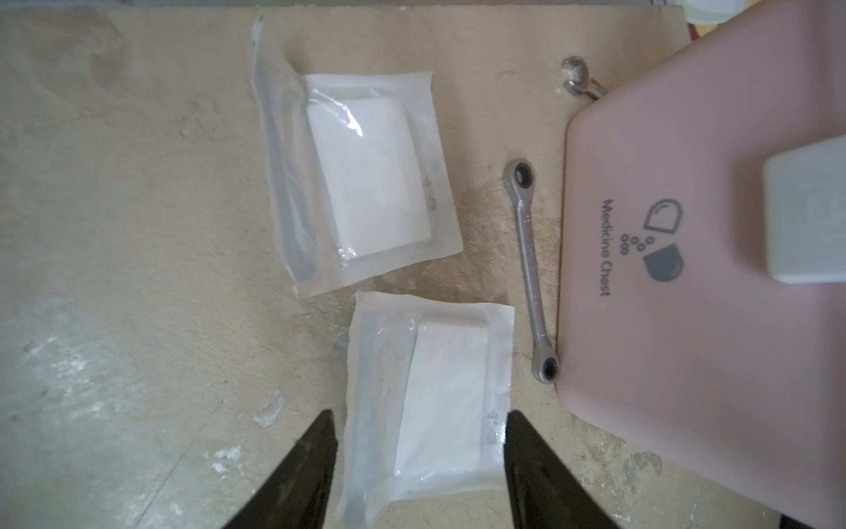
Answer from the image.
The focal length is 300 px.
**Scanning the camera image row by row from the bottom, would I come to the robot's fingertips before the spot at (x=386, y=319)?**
Yep.

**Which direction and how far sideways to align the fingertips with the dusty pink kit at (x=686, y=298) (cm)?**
Best guess: 12.5 cm to the right.

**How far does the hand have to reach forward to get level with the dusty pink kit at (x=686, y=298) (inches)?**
Something like 2.1 in.

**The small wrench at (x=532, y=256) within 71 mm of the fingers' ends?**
Nope

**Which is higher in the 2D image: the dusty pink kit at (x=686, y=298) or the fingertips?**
In the 2D image, the dusty pink kit at (x=686, y=298) appears higher than the fingertips.

